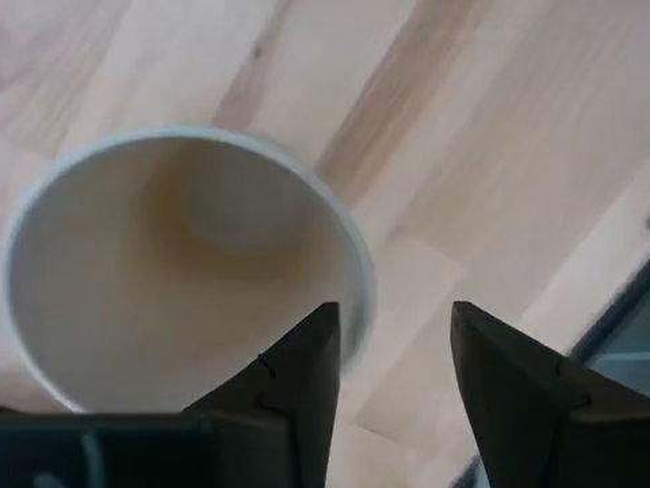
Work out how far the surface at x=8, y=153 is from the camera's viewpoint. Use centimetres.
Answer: 19.2cm.
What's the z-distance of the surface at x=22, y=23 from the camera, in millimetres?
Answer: 175mm.
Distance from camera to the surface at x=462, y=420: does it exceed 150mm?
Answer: Yes.
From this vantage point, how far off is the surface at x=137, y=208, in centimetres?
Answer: 17.0cm.
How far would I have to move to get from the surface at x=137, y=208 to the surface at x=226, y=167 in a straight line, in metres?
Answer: 0.042m.
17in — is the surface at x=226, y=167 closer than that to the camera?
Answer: Yes.
